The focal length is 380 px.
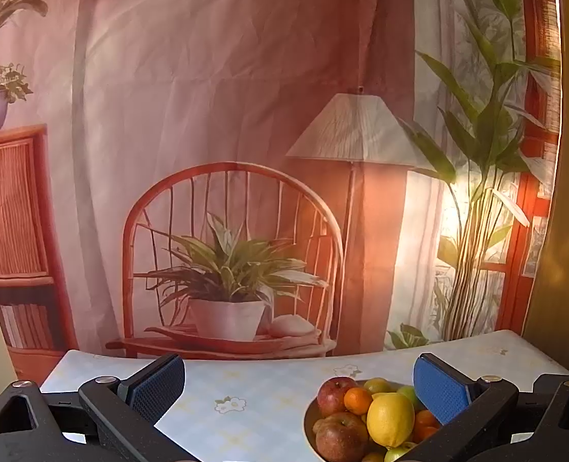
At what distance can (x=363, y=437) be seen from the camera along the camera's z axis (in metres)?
0.37

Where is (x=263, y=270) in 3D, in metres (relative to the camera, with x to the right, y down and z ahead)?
(-0.039, 0.071, 0.690)

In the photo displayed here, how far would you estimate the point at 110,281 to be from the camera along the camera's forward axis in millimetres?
668

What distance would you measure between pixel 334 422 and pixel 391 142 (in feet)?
1.59

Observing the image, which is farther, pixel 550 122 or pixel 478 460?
pixel 550 122

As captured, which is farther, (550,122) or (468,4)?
(550,122)

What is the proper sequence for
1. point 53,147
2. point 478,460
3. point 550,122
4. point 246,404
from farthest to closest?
point 550,122 → point 53,147 → point 246,404 → point 478,460

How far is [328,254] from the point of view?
2.295ft

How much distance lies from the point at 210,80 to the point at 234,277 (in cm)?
35.1

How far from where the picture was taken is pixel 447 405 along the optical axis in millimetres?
101

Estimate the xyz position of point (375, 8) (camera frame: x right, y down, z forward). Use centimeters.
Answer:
(15.9, -40.7, 59.2)

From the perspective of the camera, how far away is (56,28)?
1.752ft

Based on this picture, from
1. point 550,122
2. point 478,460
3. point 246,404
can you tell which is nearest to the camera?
point 478,460

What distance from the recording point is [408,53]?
0.62 metres

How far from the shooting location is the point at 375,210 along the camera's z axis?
69.3 centimetres

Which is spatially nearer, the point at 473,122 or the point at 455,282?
the point at 473,122

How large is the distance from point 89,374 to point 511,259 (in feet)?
2.92

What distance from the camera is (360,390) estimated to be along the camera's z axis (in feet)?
1.39

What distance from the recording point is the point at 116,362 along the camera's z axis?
0.59 meters

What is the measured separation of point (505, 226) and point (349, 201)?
14.70 inches

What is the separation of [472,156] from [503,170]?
3.45 inches

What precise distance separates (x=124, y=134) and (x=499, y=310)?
877 mm

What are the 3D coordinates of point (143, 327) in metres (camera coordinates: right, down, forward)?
(-0.282, 0.188, 0.704)
